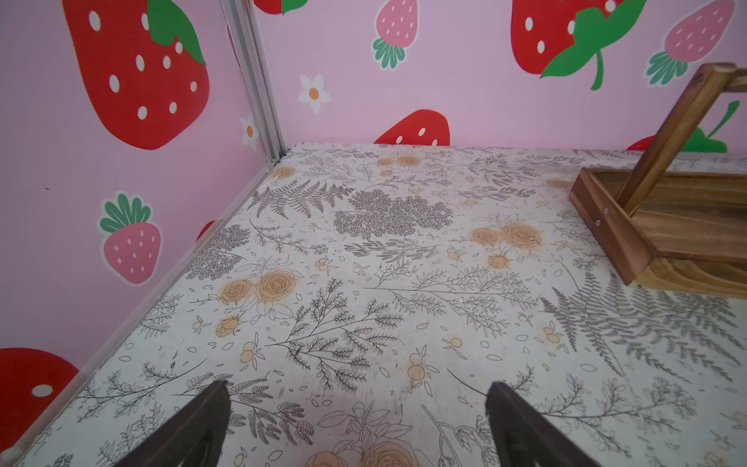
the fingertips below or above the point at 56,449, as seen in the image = above
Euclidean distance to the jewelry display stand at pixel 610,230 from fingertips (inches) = 11.7
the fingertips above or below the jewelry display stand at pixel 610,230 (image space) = below
